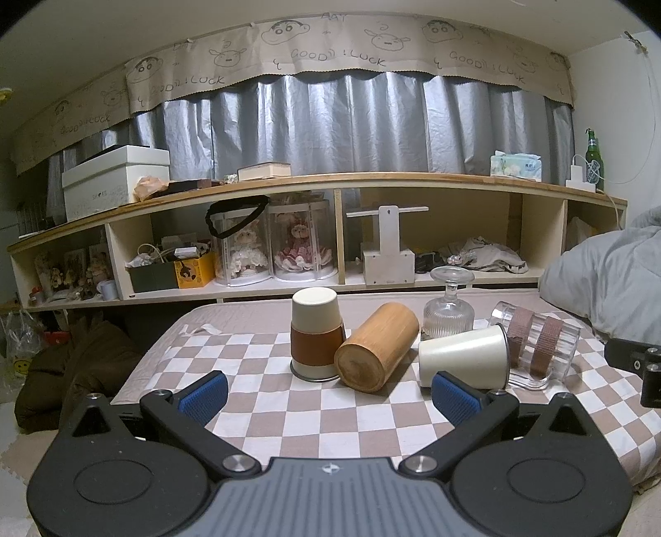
Need the farther of pixel column 395, row 253 and pixel column 295, row 333 from the camera.
pixel column 395, row 253
which one closer to camera, pixel column 548, row 176 or pixel column 118, row 259?
pixel column 118, row 259
Tell me the distance from the camera to pixel column 431, row 425.
11.9 inches
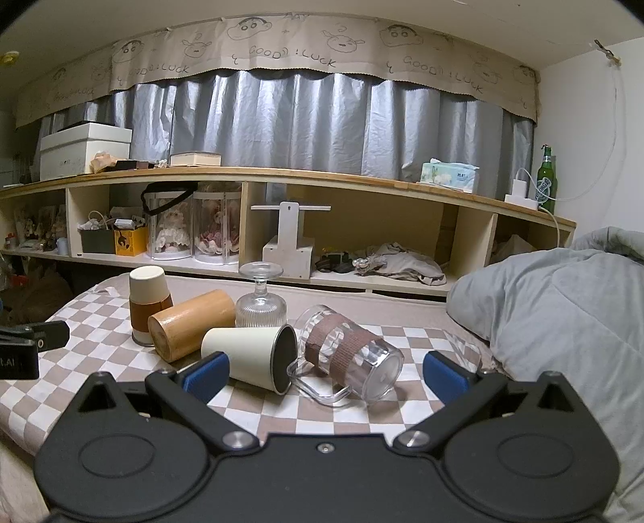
Need the farther of pixel column 288, row 209 and pixel column 132, row 316 from the camera.
pixel column 288, row 209
which one closer to camera, pixel column 230, row 288 or pixel column 345, row 172?
pixel column 230, row 288
Tell me the distance from the camera to pixel column 437, row 287.
33.3 inches
